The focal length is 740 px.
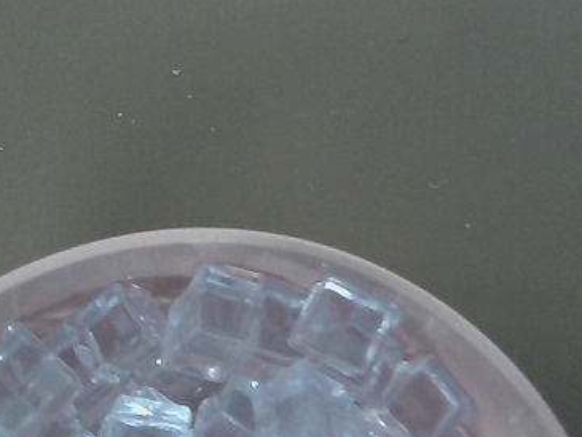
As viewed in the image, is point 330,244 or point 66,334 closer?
point 66,334

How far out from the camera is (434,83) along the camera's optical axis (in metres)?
0.273

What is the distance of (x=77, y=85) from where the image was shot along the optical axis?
26.8cm

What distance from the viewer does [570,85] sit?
0.275m

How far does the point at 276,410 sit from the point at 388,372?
0.032m

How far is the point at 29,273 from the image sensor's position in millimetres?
170

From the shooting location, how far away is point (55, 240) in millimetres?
266

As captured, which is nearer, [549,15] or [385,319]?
[385,319]

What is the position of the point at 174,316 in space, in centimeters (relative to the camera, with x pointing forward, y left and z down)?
(20.4, 3.1, 2.6)

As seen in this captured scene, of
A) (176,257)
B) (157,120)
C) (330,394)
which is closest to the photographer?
(176,257)

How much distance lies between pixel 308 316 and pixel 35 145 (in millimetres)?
127

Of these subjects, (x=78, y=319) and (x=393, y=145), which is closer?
(x=78, y=319)

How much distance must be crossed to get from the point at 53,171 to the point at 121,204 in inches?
1.07

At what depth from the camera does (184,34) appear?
0.270 m

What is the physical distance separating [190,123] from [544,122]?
0.132m

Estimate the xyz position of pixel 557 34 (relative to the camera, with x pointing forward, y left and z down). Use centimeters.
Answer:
(27.5, -10.1, -7.0)

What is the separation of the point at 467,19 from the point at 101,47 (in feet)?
0.446

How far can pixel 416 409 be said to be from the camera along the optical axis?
0.210 m

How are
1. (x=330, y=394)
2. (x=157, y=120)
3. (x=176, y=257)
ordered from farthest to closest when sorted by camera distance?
(x=157, y=120), (x=330, y=394), (x=176, y=257)

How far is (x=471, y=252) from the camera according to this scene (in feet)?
0.892

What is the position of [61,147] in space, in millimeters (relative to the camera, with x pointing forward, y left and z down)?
(267, 82, -26)

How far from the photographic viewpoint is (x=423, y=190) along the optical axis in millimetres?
272

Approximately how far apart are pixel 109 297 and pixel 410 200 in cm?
11.9
